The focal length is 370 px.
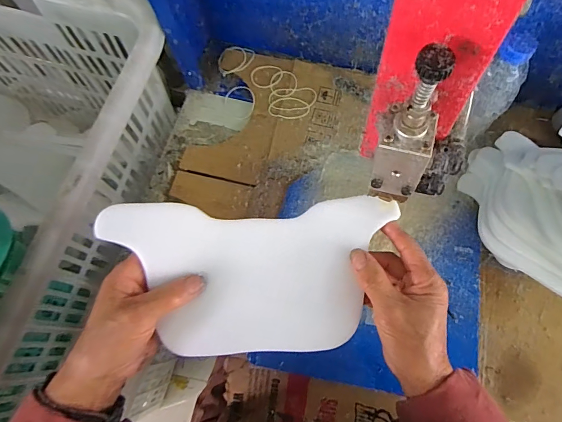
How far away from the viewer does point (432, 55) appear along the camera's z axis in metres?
0.18

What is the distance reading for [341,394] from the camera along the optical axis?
50.4cm

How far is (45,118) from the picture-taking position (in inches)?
36.17

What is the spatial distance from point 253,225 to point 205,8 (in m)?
0.44

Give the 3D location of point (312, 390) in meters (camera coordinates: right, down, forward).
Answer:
(0.047, 0.256, 0.520)

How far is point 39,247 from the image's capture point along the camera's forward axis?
43.6 centimetres

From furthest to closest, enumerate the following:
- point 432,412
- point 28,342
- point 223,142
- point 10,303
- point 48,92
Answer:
point 48,92 → point 223,142 → point 28,342 → point 10,303 → point 432,412

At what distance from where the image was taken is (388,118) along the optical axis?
9.21 inches

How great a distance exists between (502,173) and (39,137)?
2.618 feet

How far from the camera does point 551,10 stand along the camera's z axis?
0.44 m

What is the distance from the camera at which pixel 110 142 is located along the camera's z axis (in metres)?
0.50

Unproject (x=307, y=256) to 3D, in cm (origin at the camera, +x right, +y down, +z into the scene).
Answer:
(2.7, 4.2, 34.5)

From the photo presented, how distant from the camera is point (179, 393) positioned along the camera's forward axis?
3.605 feet

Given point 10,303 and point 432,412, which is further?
point 10,303

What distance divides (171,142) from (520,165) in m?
0.52

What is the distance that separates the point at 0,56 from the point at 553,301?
3.544 ft

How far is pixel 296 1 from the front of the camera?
55.8 cm

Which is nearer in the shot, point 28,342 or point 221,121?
point 28,342

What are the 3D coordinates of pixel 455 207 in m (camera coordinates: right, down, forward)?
(0.265, -0.006, 0.531)

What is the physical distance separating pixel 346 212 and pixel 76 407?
0.910 ft

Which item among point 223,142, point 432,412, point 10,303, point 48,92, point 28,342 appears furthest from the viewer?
point 48,92

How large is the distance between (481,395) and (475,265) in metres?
0.25

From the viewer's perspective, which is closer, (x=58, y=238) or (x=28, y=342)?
(x=58, y=238)
